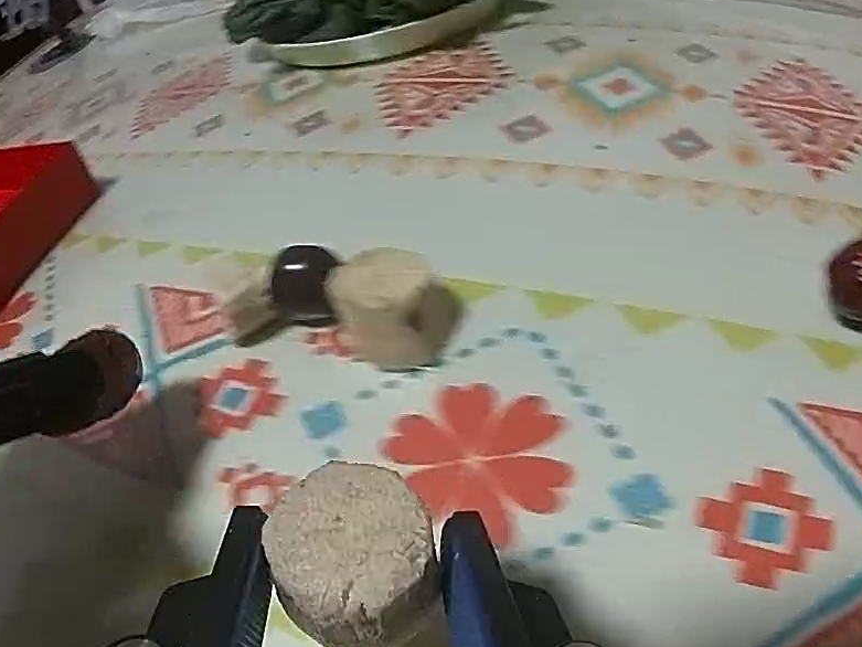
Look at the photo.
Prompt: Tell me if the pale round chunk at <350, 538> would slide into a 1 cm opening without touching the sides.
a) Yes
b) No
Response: b)

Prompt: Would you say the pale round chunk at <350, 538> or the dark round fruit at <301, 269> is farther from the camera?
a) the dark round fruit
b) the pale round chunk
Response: a)

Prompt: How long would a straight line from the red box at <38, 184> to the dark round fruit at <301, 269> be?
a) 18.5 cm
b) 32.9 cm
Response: a)

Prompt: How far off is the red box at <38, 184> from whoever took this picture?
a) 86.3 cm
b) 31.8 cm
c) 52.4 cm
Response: b)

